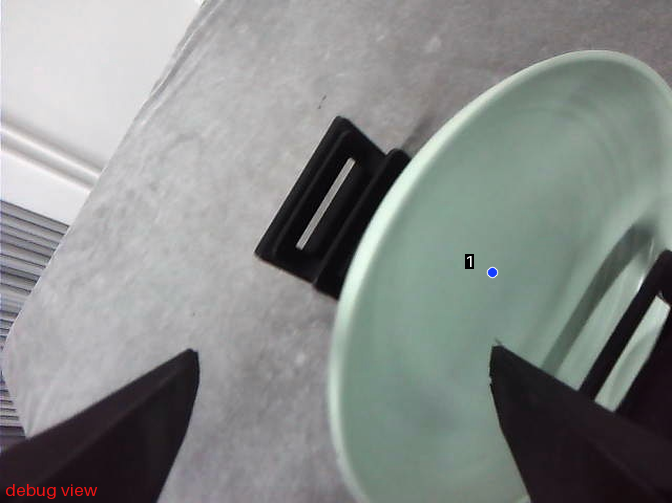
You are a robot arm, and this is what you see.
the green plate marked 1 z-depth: 20 centimeters
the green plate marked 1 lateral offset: right: 6 centimeters
